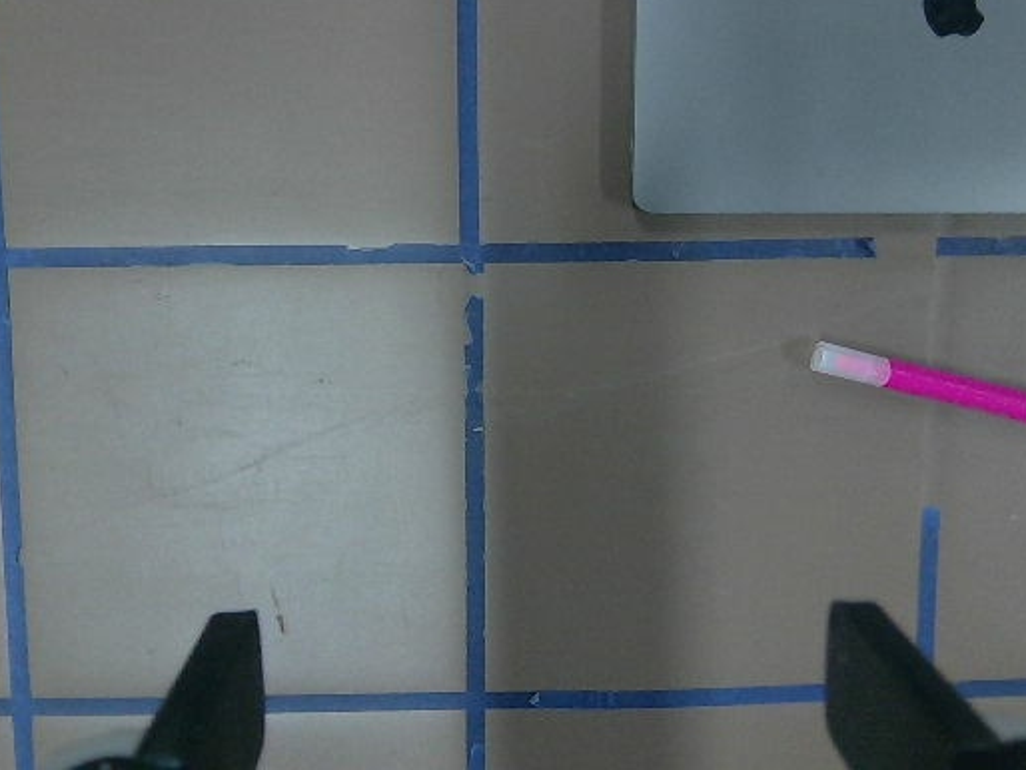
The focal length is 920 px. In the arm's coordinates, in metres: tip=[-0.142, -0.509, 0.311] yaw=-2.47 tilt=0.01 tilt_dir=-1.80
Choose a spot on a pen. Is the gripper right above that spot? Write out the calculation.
Pen: at (939, 384)
Spot straight below the gripper: (484, 347)
Error right in the image ≈ 0.231 m
Error up in the image ≈ -0.019 m
Image right, in the arm's axes = (cos(yaw), sin(yaw)) = (cos(-2.47), sin(-2.47)) = (-0.783, -0.622)
Image up, in the arm's axes = (-sin(yaw), cos(yaw)) = (0.622, -0.783)
Move = error right × image right + error up × image up = 0.231 × (-0.783, -0.622) + (-0.019) × (0.622, -0.783) = (-0.193, -0.129) m
Goal = tip + move = (-0.142, -0.509) + (-0.193, -0.129) = (-0.335, -0.638) m
Distance to move = √((-0.193)² + (-0.129)²) = 0.232 m
Lined up (within 0.02 m)? 0.232 ≥ 0.02, so no
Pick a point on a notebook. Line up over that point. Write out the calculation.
Notebook: at (861, 12)
Spot straight below the gripper: (484, 347)
Error right in the image ≈ 0.186 m
Error up in the image ≈ 0.165 m
Image right, in the arm's axes = (cos(yaw), sin(yaw)) = (cos(-2.47), sin(-2.47)) = (-0.783, -0.622)
Image up, in the arm's axes = (-sin(yaw), cos(yaw)) = (0.622, -0.783)
Move = error right × image right + error up × image up = 0.186 × (-0.783, -0.622) + 0.165 × (0.622, -0.783) = (-0.043, -0.245) m
Goal = tip + move = (-0.142, -0.509) + (-0.043, -0.245) = (-0.185, -0.754) m
Distance to move = √((-0.043)² + (-0.245)²) = 0.249 m
Lined up before moving (within 0.02 m)? 0.249 ≥ 0.02, so no
